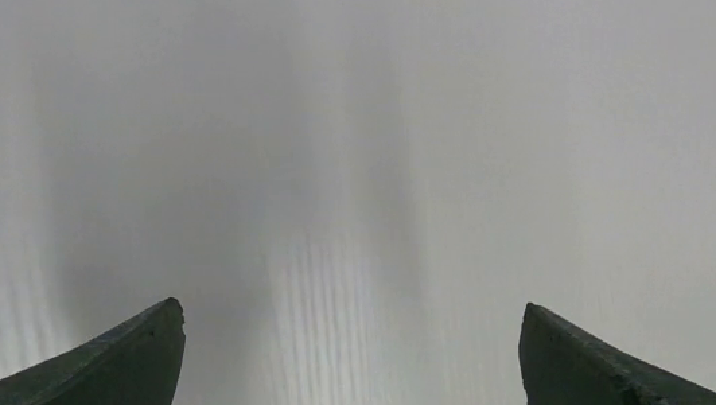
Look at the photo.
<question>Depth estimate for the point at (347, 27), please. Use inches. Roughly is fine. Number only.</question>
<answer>11</answer>
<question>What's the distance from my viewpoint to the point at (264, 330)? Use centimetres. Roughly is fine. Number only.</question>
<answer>24</answer>
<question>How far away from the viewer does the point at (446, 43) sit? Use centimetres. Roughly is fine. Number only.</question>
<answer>29</answer>
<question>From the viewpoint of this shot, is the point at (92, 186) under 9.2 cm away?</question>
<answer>no</answer>
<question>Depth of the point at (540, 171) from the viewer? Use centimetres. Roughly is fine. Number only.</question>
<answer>30</answer>
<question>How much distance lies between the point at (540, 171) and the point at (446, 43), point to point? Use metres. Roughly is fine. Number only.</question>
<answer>0.08</answer>
